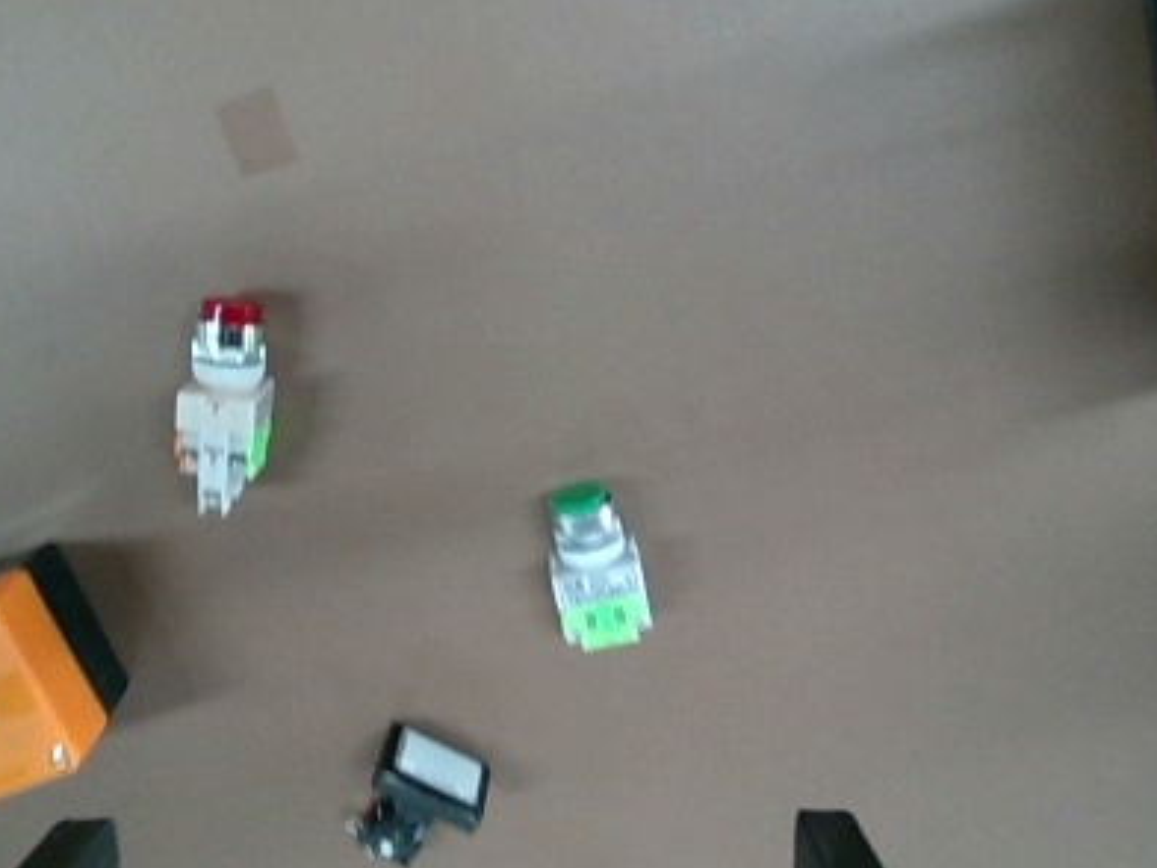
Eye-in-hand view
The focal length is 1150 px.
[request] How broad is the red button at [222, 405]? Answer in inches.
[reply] ~1.4in
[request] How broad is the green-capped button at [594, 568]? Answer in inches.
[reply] ~1.5in
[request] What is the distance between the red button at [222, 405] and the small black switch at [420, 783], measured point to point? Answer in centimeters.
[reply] ~18.3cm
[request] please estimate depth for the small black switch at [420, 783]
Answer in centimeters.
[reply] ~48.8cm
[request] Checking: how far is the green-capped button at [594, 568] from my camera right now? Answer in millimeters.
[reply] ~467mm
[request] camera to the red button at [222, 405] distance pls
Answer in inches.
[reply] ~17.2in
